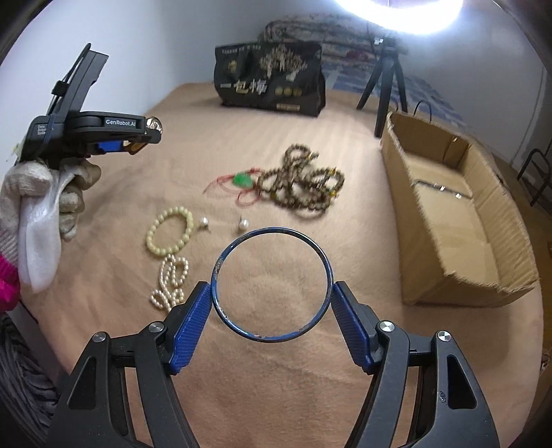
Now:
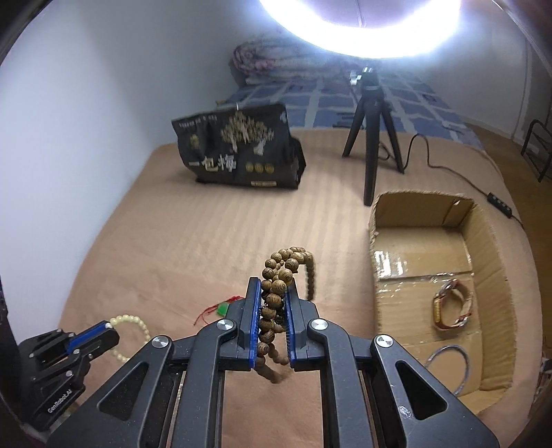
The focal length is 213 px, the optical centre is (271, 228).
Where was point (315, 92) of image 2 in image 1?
[334, 72]
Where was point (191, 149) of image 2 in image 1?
[227, 72]
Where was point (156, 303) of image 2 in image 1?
[162, 179]
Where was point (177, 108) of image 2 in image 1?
[206, 58]
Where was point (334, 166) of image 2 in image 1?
[350, 111]
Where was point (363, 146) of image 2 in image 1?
[374, 106]
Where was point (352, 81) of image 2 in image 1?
[375, 42]
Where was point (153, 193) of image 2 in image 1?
[174, 112]
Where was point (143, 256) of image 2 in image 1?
[156, 149]
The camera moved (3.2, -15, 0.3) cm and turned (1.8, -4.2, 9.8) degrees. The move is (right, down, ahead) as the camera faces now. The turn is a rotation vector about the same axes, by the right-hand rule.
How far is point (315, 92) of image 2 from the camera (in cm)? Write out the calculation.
Same point in image 1: (334, 72)
Lens distortion: too large to triangulate
Depth by eye: about 67.9 cm
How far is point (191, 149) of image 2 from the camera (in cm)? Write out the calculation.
Same point in image 1: (227, 72)
Lens distortion: too large to triangulate
Depth by eye: about 37.2 cm
